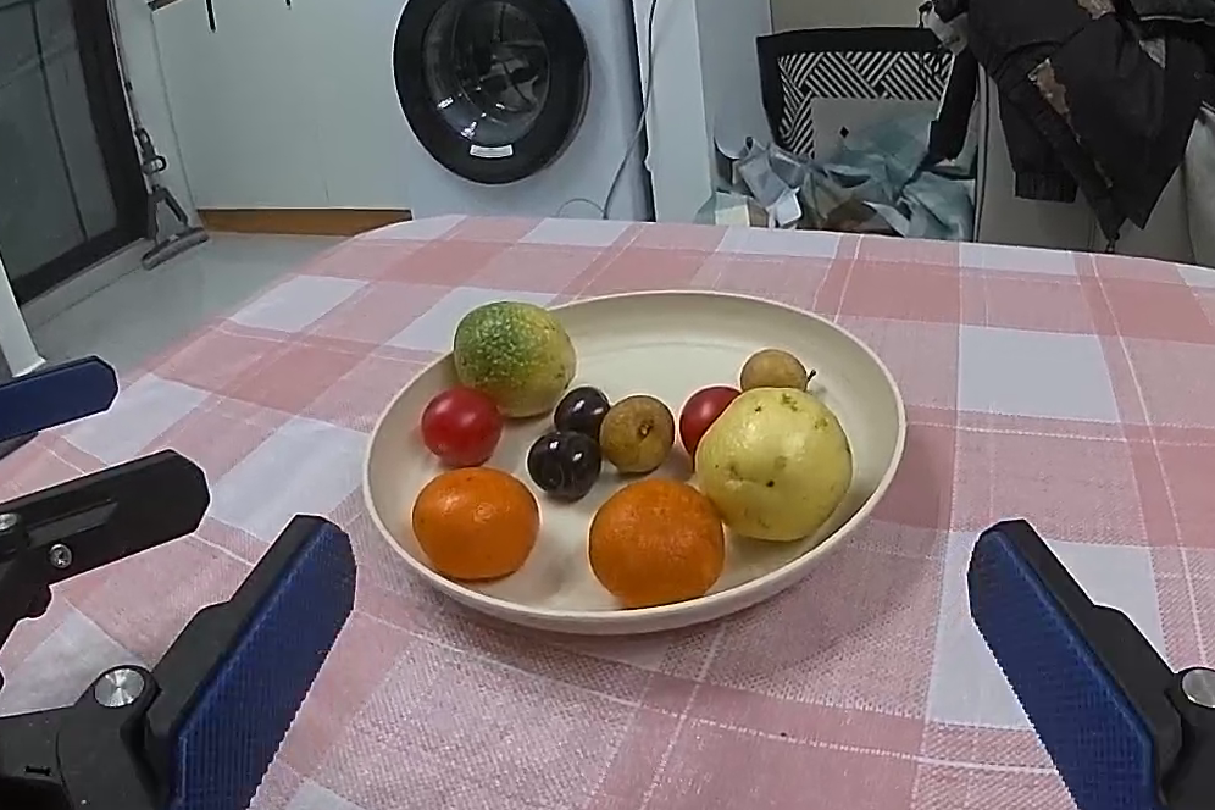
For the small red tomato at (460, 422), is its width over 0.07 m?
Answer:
nope
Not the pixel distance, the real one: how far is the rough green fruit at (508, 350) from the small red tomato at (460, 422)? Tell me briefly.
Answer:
Best guess: 0.034 m.
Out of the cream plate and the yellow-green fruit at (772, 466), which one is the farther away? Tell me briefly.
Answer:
The cream plate, by depth.
